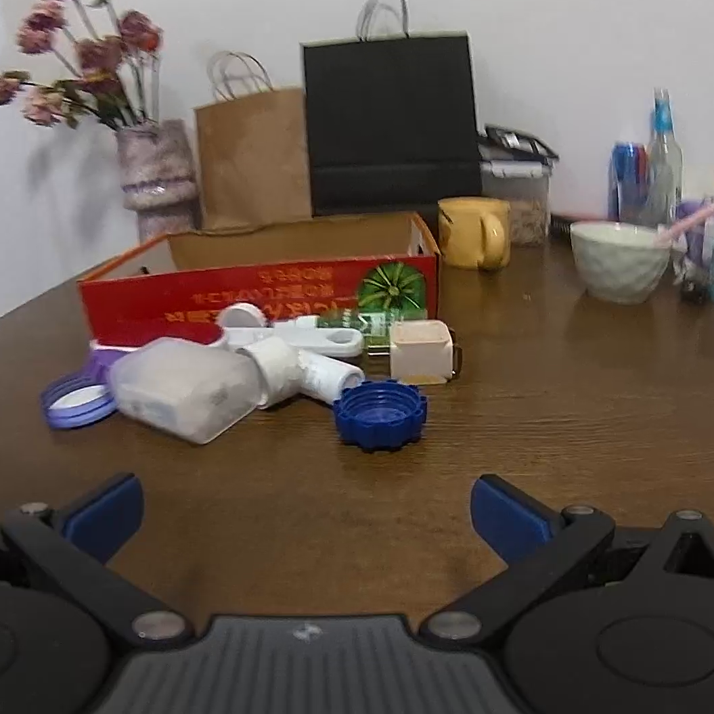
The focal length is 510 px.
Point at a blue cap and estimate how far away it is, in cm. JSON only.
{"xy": [373, 413], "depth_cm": 28.6}
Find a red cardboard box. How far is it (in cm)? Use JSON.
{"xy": [373, 263], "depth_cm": 40.6}
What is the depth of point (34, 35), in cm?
62.7
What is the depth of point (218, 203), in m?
0.839
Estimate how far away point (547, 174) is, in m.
0.656
